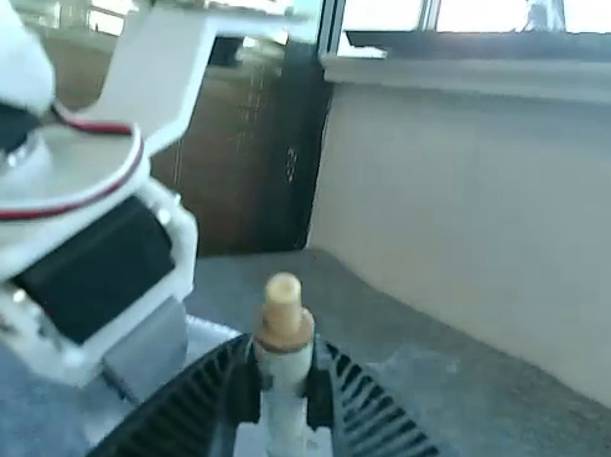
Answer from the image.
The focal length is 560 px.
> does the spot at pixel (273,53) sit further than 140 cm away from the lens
No.
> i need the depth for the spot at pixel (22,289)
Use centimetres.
11.5 cm.
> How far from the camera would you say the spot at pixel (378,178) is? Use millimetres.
656 mm.
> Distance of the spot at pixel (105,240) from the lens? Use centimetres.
12.1 cm.
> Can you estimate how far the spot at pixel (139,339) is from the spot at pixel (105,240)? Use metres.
0.029 m.
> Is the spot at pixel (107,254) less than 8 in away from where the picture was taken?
Yes.
